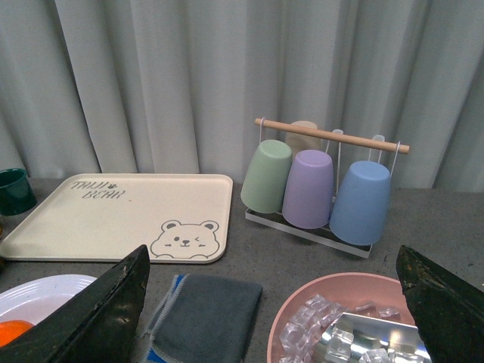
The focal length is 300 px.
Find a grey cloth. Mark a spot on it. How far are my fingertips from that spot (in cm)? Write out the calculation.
Where the fingertips would meet: pixel (265, 252), depth ~ 10.0 cm
Grey cloth: pixel (200, 324), depth ~ 36.8 cm
Ahead = object depth - fingertip depth = 36.8 - 10.0 = 26.8 cm
Right of the fingertips ~ -5.9 cm
Down from the fingertips ~ 14.9 cm
Total distance = sqrt(ahead**2 + right**2 + down**2) = sqrt(26.8**2 + (-5.9)**2 + 14.9**2) = 31.2 cm
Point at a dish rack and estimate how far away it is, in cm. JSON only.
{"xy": [323, 236], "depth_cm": 50.4}
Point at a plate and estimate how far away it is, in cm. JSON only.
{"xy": [31, 302], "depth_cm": 39.1}
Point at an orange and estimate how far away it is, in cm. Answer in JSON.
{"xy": [12, 329], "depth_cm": 32.3}
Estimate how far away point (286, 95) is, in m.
0.621
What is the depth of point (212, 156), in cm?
68.5
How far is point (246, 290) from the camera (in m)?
0.403
